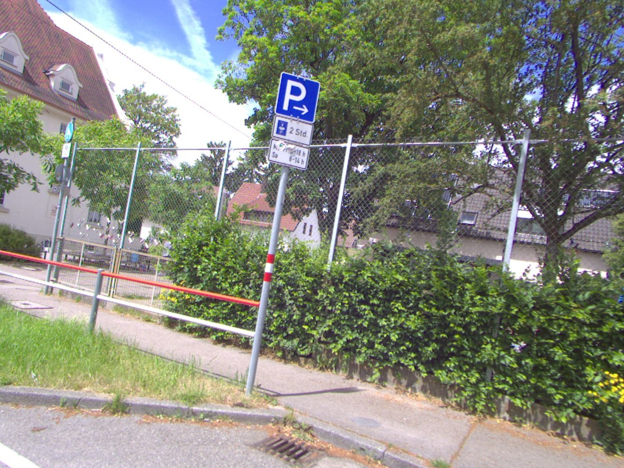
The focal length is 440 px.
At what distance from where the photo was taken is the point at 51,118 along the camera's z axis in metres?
28.8

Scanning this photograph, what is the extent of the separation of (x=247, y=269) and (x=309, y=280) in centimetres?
132

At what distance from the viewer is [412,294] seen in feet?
19.1

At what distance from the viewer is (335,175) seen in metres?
18.7

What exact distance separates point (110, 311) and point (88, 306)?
0.57 metres

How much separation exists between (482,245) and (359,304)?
23739 mm

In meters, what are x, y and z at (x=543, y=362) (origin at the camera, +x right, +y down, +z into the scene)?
(2.53, 1.35, 4.90)

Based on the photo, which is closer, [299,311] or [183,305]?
[299,311]

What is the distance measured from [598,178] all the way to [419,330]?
3045 mm

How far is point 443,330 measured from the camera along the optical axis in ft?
18.0

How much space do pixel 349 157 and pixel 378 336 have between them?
8.13 feet

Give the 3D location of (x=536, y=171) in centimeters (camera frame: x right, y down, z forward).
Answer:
(300, -80, 613)

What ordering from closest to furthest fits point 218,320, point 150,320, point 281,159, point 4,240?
1. point 281,159
2. point 218,320
3. point 150,320
4. point 4,240

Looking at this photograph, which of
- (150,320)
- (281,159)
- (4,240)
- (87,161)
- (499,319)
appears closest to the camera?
(281,159)

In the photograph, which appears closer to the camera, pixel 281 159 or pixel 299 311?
pixel 281 159

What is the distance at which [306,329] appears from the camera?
638 centimetres

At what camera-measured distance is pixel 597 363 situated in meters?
4.75

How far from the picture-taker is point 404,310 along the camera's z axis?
18.8 feet

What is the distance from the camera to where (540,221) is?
6.45 metres

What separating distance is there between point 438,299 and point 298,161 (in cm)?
256

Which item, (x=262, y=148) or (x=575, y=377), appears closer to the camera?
(x=575, y=377)

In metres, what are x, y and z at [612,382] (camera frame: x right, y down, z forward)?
(3.09, 1.48, 4.64)

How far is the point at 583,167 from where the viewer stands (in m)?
5.60
